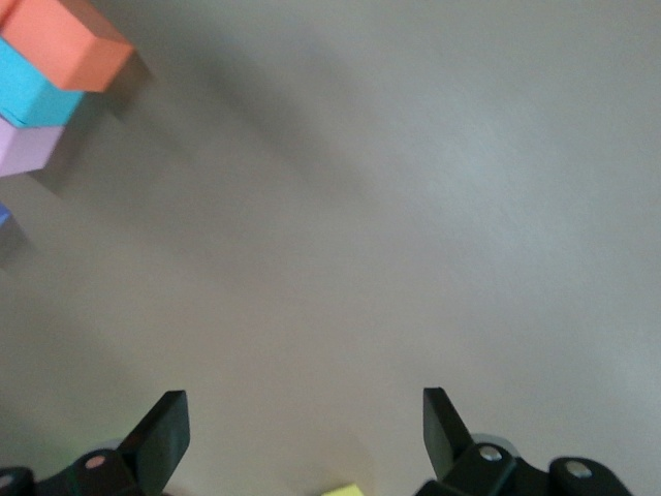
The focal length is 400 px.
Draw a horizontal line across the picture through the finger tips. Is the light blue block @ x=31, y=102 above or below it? above
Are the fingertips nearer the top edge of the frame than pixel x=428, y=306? no
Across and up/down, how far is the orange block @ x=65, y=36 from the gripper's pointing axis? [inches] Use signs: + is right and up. -8.5, 8.7
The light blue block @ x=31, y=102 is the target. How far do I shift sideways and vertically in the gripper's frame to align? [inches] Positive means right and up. -10.4, 6.7
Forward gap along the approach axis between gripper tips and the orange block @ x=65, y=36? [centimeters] 20.4
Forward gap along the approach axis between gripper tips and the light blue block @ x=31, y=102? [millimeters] 223
